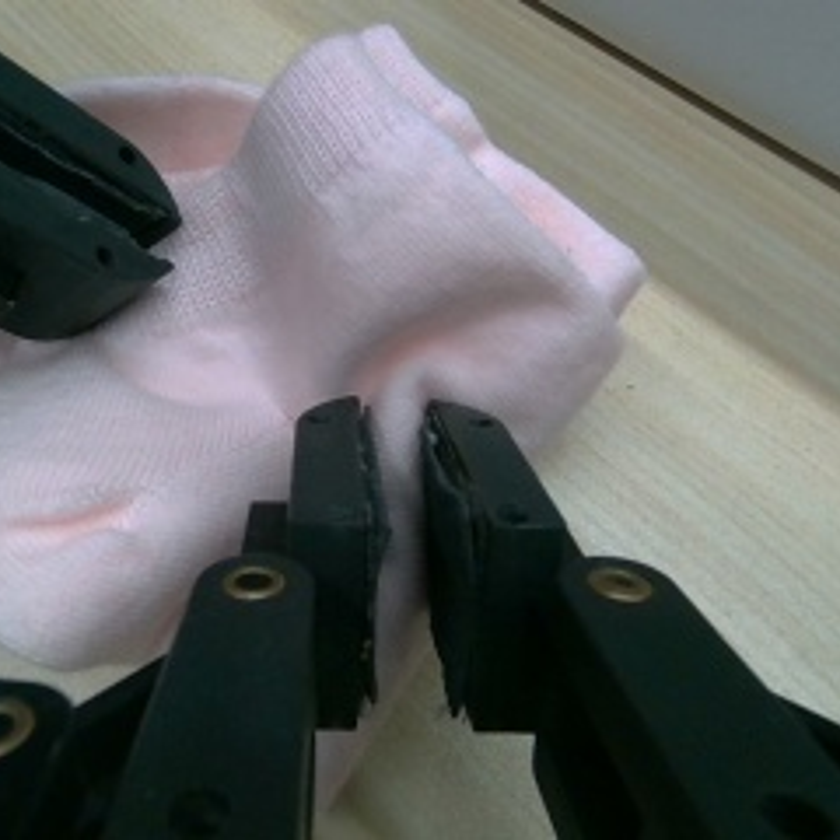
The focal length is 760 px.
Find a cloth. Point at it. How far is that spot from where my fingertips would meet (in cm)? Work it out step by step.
Where the fingertips would meet: at (388, 463), depth ≈ 11.2 cm
Cloth: at (397, 278), depth ≈ 8.6 cm
Forward = object depth - fingertip depth = 8.6 - 11.2 = -2.6 cm
Right of the fingertips ≈ -0.1 cm
Down from the fingertips ≈ -2.2 cm
Distance = √(forward² + right² + down²) = √((-2.6)² + (-0.1)² + (-2.2)²) = 3.4 cm
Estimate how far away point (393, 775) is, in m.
0.104
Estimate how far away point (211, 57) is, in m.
0.163
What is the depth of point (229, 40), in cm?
16.5
